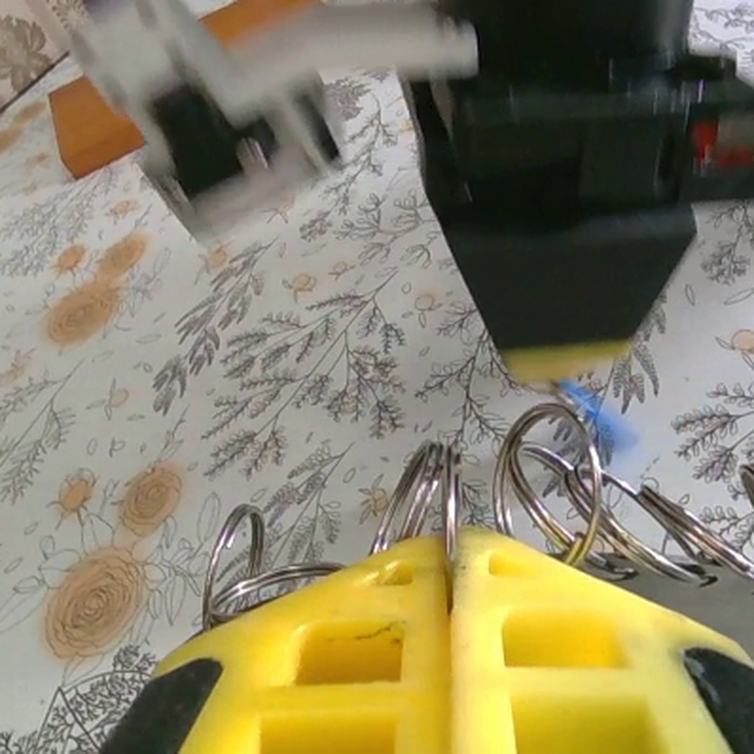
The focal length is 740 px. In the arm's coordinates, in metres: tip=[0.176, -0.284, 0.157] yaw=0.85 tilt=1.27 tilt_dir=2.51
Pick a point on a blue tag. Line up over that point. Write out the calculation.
Blue tag: at (603, 415)
Spot straight below the gripper: below the image
Gap right in the image: about 0.020 m
Gap up in the image: about 0.118 m
Image right, in the arm's axes = (cos(yaw), sin(yaw)) = (cos(0.85), sin(0.85)) = (0.660, 0.751)
Image up, in the arm's axes = (-sin(yaw), cos(yaw)) = (-0.751, 0.660)
Move = gap right * image right + gap up * image up = 0.020 * (0.660, 0.751) + 0.118 * (-0.751, 0.660) = (-0.075, 0.093) m
New position = tip + move = (0.176, -0.284) + (-0.075, 0.093) = (0.101, -0.191) m
Length of the move = sqrt((-0.075)^2 + 0.093^2) = 0.119 m
Lined up before the move (within 0.02 m)? 0.119 >= 0.02, so no
